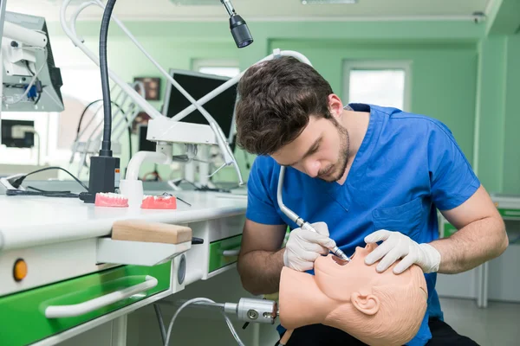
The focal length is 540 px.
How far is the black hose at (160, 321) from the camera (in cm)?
138.0
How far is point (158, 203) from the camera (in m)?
1.146
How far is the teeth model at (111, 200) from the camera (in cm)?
110.4
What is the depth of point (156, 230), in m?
0.842
